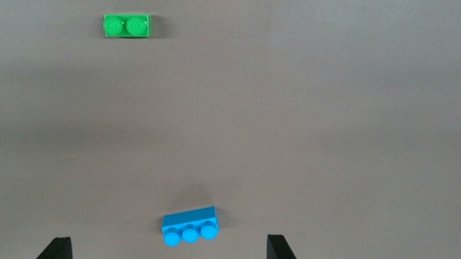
(1) Robot, how far forward along the gripper's pointing direction is the block seen at column 186, row 226 from your fingertips? Roughly is fine. Tell me briefly.
Solution: 394mm along the approach axis.
